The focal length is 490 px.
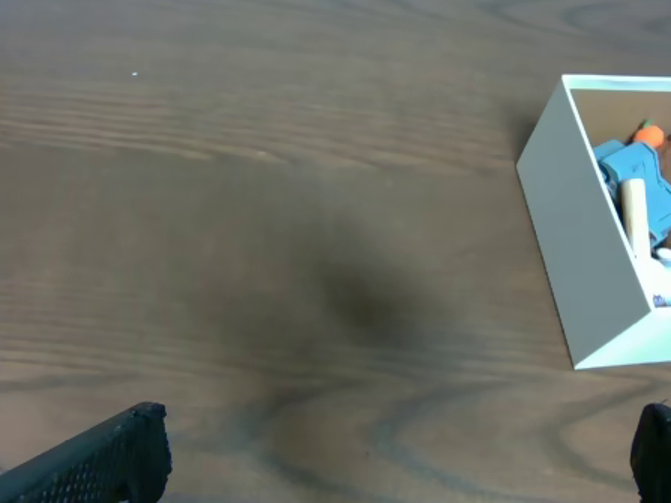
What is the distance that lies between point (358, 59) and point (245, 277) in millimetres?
256

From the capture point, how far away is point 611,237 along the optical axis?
27.2cm

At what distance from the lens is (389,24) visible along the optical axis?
0.51m

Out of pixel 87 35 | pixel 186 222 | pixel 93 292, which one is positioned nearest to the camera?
pixel 93 292

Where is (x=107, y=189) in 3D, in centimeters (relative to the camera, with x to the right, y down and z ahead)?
(-17.4, -4.7, 39.9)

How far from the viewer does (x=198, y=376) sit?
326 mm

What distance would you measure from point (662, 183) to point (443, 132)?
18.6 cm

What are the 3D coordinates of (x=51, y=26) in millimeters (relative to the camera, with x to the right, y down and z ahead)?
(-265, -212, 493)

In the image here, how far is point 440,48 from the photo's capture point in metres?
0.50

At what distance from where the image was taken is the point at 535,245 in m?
0.38

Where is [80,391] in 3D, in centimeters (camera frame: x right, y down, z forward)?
(-15.7, 8.7, 32.1)

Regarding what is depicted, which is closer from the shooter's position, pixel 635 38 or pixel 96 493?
pixel 96 493

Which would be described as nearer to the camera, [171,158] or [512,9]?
[171,158]

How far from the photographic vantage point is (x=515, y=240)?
381 millimetres

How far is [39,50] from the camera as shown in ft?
1.56

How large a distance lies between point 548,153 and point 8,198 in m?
0.41

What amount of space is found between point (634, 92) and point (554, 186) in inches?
3.70

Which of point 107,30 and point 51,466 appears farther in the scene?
point 107,30

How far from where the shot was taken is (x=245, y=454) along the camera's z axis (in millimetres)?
302

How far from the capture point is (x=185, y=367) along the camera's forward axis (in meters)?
0.33

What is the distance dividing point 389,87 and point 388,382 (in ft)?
0.92

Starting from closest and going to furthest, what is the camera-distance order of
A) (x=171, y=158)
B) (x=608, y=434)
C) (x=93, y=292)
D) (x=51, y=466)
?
(x=51, y=466) → (x=608, y=434) → (x=93, y=292) → (x=171, y=158)

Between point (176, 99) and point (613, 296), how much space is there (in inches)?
15.22
